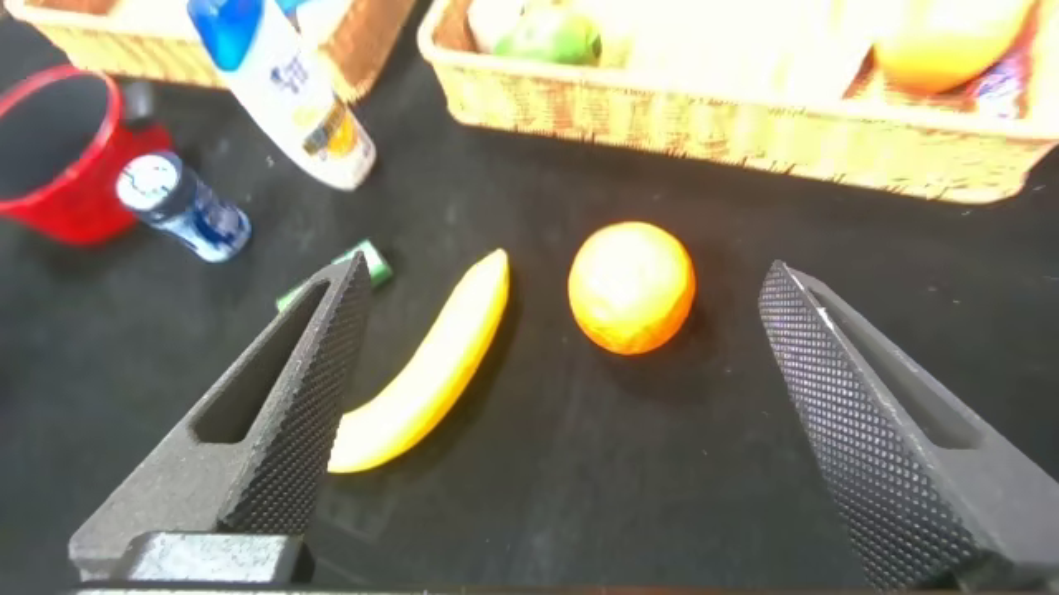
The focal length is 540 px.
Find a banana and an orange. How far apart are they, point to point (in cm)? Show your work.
Banana: at (388, 423), depth ≈ 31.2 cm
Orange: at (634, 271), depth ≈ 28.6 cm
Offset across the image ≈ 16.3 cm
Depth offset = 31.2 - 28.6 = 2.6 cm
Straight-line distance = √(offset across the image² + depth offset²) = √(16.3² + 2.6²) = 16.5 cm
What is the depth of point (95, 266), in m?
0.46
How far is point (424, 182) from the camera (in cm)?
42.1
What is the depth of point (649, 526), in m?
0.29
